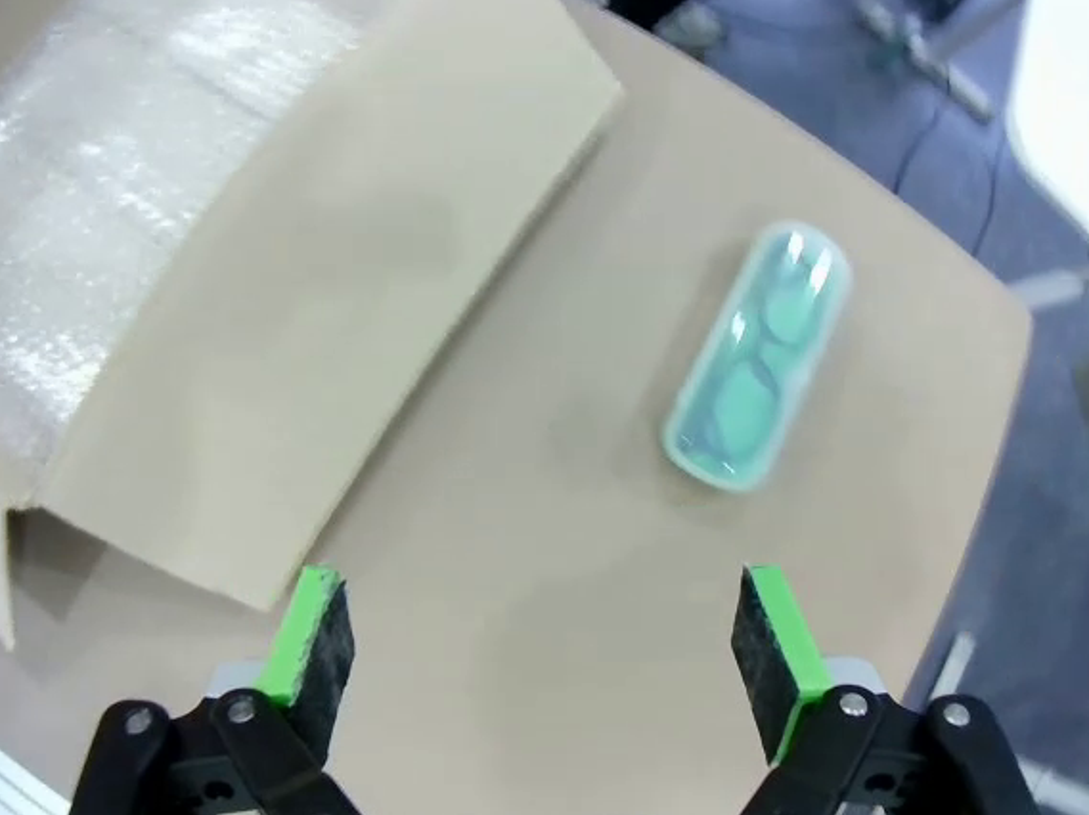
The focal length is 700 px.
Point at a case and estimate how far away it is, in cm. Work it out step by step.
Location: (760, 358)
Edges: (710, 330), (810, 380)
Apparent span = √((810 − 710)² + (380 − 330)²) = 112 px
Physical span ≈ 6.3 cm
Depth = focal length × physical span ÷ apparent span = 700 × 6.3 ÷ 112 = 39.4 cm
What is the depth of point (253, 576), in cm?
28.7
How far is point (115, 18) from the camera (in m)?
0.313
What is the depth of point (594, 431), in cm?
36.6
